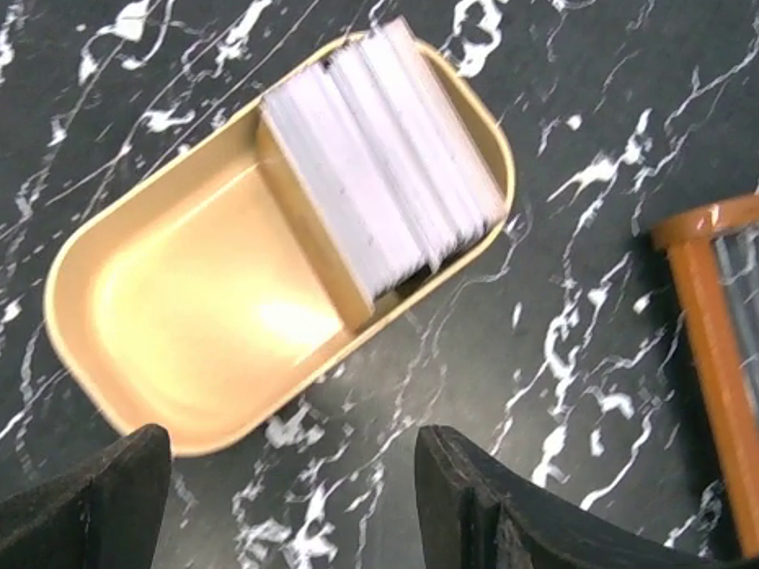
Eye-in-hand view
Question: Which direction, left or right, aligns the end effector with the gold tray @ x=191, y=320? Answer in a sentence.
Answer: For alignment with the gold tray, the direction of travel is left.

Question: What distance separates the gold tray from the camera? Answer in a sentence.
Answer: By my estimate, the gold tray is 28.4 centimeters from the camera.

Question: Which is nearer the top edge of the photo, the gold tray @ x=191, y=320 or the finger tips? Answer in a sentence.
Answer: The gold tray @ x=191, y=320 is nearer the top of the photo than the finger tips.

